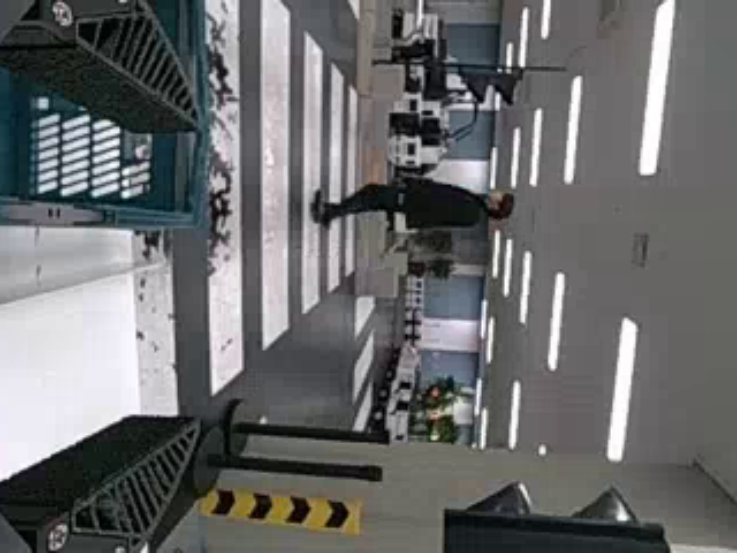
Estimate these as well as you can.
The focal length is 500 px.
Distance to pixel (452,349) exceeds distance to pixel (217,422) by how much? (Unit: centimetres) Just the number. 1037
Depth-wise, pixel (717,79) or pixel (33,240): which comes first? pixel (33,240)
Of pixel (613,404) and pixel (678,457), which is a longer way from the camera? pixel (613,404)
